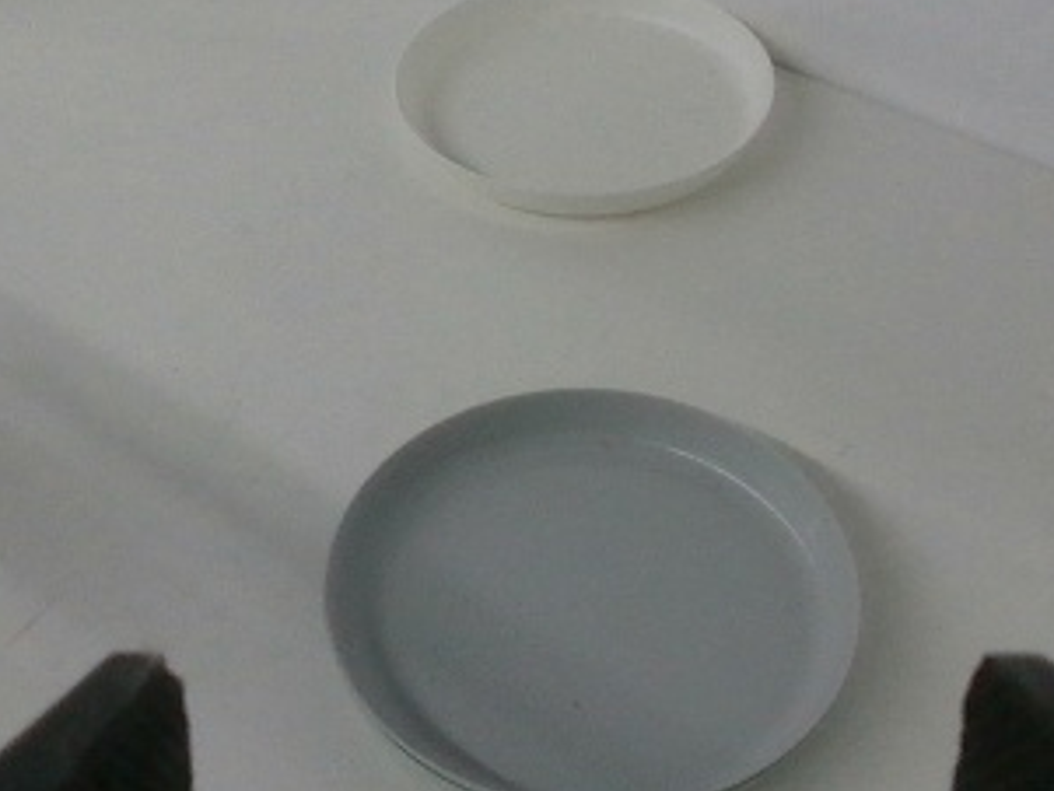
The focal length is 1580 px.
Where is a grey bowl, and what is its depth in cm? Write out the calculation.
Position in the image: (593, 600)
Opposite edges: (327, 605), (859, 605)
Span in pixels = 859 - 327 = 532 px
Physical span ≈ 18.3 cm
Depth = focal length · physical span / span in pixels = 1580 · 18.3 / 532 = 54.3 cm
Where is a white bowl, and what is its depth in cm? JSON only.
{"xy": [583, 96], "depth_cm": 76.7}
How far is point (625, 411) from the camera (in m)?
0.61
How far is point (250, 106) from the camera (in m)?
0.79
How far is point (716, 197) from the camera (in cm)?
71.9
